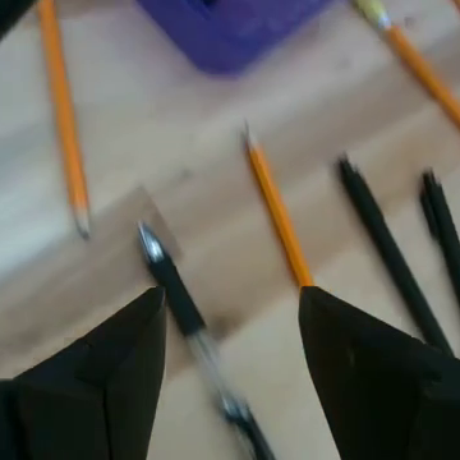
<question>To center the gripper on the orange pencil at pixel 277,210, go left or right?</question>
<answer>right</answer>
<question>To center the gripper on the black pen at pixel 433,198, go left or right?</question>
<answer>right</answer>
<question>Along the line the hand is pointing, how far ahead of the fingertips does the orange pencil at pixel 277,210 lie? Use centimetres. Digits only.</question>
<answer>10.7</answer>
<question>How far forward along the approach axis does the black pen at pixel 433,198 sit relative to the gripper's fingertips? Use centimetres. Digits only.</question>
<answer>14.7</answer>
